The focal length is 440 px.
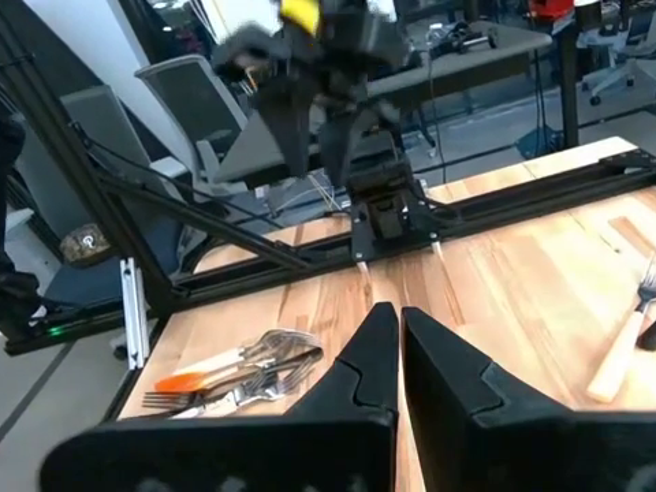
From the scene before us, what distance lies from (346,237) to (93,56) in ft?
10.111

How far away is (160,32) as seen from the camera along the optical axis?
332.7 centimetres

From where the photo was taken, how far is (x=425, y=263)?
0.590 meters

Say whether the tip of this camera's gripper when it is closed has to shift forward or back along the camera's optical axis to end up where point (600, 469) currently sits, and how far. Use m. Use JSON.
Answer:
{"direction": "back", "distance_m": 0.073}

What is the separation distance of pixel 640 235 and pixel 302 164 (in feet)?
1.362

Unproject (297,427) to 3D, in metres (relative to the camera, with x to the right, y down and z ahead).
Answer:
(-0.002, 0.014, 0.035)

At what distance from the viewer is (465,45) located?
3.090ft

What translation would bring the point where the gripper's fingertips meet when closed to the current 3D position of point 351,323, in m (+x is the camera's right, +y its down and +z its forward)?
(0.010, 0.075, 0.429)

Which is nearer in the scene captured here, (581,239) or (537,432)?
(537,432)

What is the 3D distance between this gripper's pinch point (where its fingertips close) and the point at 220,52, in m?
0.299

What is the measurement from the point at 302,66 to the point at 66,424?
2.111 m

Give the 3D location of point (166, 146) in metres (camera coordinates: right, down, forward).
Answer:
(-1.009, -0.623, 2.867)

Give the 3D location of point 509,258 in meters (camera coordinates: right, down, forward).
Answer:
(0.228, 0.016, 0.539)

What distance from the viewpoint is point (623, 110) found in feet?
9.101

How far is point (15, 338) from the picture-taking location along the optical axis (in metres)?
0.731

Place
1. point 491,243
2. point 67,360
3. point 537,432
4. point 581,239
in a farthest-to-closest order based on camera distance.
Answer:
point 67,360 > point 491,243 > point 581,239 > point 537,432

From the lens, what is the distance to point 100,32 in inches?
120.26

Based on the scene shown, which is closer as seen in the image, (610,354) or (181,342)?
(610,354)

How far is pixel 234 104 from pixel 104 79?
162.2cm

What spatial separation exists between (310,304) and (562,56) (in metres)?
2.404

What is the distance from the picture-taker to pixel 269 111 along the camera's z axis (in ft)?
1.203

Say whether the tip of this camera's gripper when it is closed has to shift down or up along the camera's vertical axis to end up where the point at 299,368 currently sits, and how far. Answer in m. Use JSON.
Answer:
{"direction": "down", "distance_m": 0.117}

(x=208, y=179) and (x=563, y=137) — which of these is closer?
(x=208, y=179)

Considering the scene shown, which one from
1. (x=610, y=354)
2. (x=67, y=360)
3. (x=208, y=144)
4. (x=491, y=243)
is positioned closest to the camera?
(x=610, y=354)

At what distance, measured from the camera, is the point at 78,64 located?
2892 millimetres

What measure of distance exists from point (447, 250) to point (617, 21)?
1967mm

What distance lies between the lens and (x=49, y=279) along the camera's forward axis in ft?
6.315
